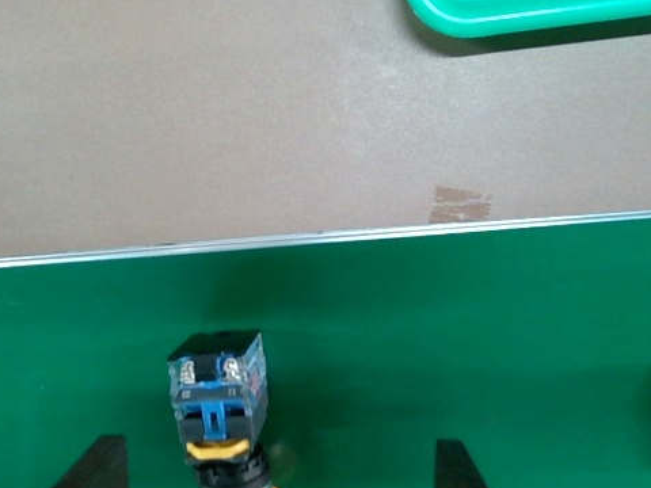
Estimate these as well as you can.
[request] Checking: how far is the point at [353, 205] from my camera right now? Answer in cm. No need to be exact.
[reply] 28cm from the camera.
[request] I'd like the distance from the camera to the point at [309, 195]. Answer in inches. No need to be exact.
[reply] Approximately 11in.
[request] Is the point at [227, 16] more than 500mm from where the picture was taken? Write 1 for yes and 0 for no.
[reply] 0
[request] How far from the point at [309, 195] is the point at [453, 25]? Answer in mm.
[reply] I'd say 106mm.
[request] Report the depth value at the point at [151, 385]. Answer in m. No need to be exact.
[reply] The depth is 0.22m.
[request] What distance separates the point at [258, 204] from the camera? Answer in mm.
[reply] About 282mm from the camera.
